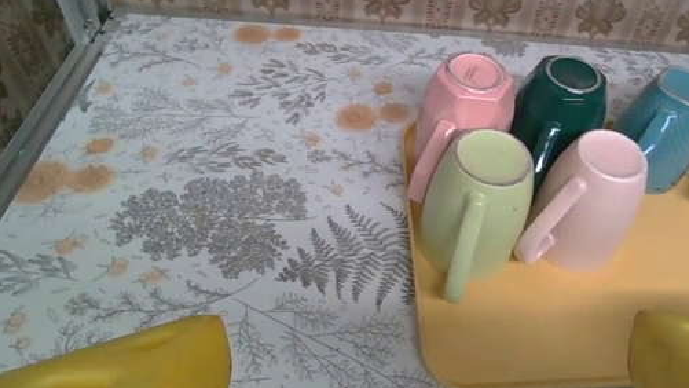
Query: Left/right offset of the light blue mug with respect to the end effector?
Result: 21.0 centimeters right
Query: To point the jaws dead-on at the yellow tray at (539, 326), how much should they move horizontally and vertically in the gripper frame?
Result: 8.9 centimeters right / 23.3 centimeters down
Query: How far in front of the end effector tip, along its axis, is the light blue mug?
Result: 35.3 centimeters
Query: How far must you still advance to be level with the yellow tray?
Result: 23.6 centimeters
